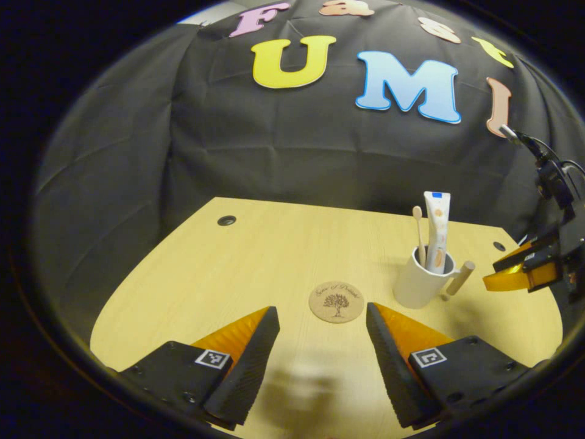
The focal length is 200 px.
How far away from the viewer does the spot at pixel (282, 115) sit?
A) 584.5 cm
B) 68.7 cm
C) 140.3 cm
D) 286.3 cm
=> B
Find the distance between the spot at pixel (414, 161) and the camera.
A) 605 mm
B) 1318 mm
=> A
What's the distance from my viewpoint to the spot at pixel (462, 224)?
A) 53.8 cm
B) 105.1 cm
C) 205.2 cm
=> A
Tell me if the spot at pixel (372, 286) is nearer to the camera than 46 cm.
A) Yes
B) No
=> A
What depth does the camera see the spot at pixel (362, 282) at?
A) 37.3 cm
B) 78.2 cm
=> A
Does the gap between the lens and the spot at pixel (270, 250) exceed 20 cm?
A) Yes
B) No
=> A
